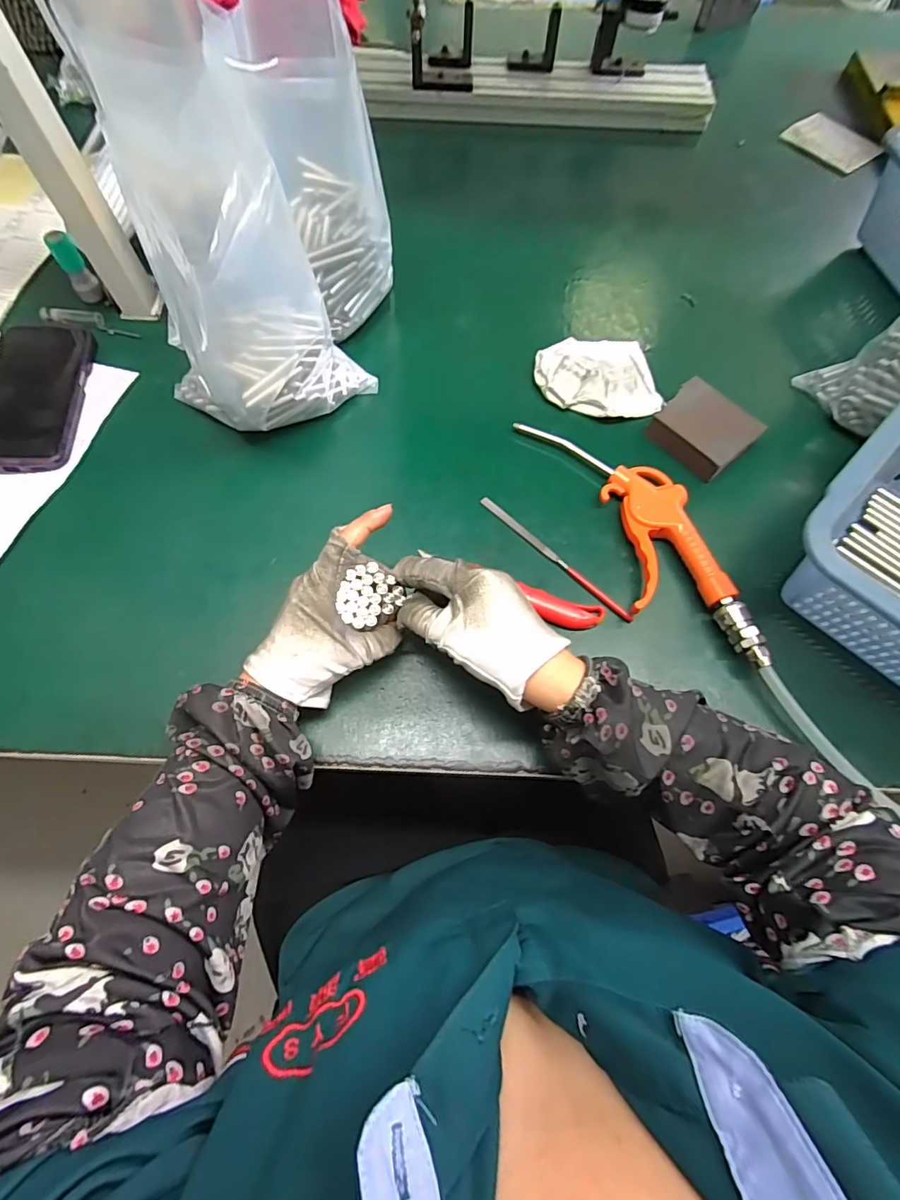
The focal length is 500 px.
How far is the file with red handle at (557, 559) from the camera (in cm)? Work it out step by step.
Opposite edges: (481, 499), (632, 620)
Physical size ≈ 16.0 cm
Size in pixels = √((632 - 481)² + (620 - 499)²) = 193 px
Depth = focal length × physical size / size in pixels = 500 × 16.0 / 193 = 41.5 cm
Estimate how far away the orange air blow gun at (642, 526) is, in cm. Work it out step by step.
Opposite edges: (513, 425), (770, 665)
Physical size ≈ 29.1 cm
Size in pixels = √((770 - 513)² + (665 - 425)²) = 352 px
Depth = focal length × physical size / size in pixels = 500 × 29.1 / 352 = 41.3 cm
